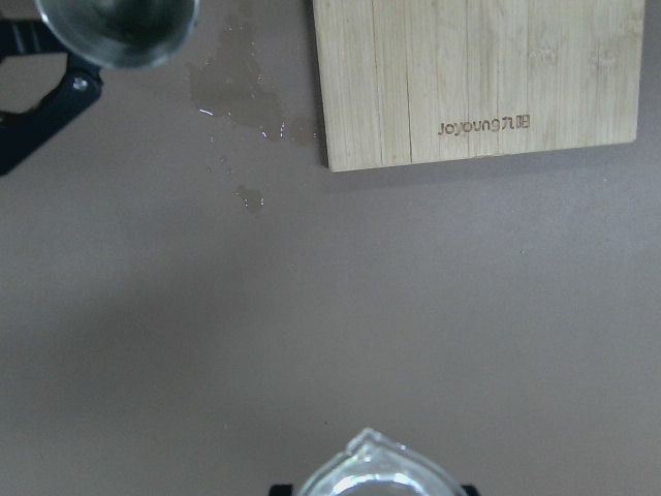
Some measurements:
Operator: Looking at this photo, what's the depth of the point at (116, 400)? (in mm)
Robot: 441 millimeters
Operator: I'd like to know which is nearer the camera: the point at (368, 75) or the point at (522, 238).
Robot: The point at (368, 75)
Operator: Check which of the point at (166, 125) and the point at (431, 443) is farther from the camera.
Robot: The point at (431, 443)
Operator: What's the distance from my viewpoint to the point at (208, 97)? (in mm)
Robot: 369 millimeters
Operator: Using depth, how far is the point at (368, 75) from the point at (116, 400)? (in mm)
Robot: 362 millimeters
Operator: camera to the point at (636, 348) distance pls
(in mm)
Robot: 441 millimeters
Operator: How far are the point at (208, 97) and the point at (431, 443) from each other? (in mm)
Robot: 374 millimeters
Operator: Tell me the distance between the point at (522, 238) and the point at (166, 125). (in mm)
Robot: 306 millimeters
